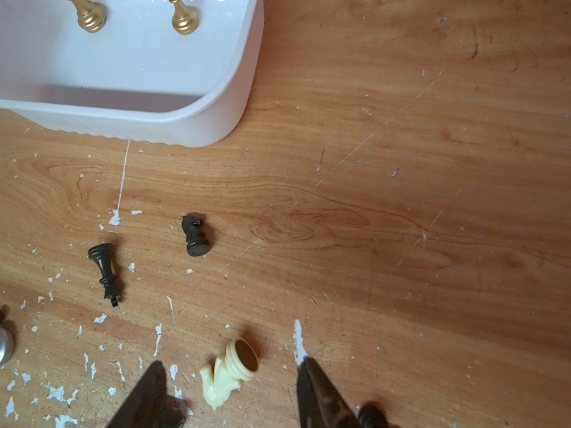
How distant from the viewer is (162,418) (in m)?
0.074

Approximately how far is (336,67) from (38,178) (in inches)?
11.46

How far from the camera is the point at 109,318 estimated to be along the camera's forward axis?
0.676 ft

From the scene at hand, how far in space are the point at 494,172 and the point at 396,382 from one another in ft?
0.458

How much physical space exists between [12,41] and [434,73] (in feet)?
1.203

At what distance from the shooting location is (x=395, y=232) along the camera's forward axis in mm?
208

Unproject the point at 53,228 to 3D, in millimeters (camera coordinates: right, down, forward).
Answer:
(-213, 13, 227)

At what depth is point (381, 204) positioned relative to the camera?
0.213 metres

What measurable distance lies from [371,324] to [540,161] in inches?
5.66

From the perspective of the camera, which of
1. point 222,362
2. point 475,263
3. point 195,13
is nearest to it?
point 222,362

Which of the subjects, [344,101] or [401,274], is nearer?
[401,274]

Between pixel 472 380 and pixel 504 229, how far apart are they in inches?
3.42

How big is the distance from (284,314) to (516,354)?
13.1 centimetres

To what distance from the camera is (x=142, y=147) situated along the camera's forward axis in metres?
0.239

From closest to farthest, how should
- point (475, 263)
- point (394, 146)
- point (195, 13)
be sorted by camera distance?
point (475, 263) < point (394, 146) < point (195, 13)

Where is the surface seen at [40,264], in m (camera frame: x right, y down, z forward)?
(-0.219, 0.042, 0.220)

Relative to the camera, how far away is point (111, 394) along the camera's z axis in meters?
0.193

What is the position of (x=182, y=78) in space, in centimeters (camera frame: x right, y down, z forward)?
(-9.5, -11.6, 24.8)

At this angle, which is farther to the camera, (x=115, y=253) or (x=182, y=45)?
(x=182, y=45)

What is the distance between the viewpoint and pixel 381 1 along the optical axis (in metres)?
0.251

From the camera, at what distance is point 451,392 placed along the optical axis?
18.5 cm

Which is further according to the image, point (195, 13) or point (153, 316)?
point (195, 13)

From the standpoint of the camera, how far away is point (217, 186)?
8.86 inches
